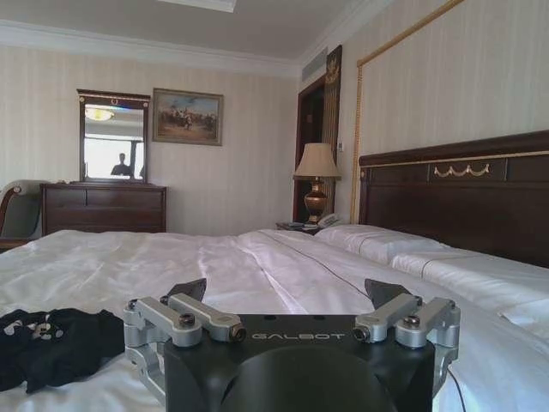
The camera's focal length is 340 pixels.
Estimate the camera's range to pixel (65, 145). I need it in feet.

The camera is separated from pixel (65, 145) by 11.5 feet.

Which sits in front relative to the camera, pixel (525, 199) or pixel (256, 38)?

Comparing how far pixel (525, 199) and pixel (256, 38) are from the camera, the nearer is pixel (525, 199).

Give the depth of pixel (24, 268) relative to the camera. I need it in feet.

Pixel (24, 268) sits 3.9 feet from the camera.

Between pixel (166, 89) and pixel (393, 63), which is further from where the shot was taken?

Seen from the camera, of pixel (393, 63) and pixel (166, 89) the further one is pixel (166, 89).

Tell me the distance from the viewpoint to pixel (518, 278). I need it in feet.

The estimated depth of pixel (518, 278) from the camera is 3.4 feet.

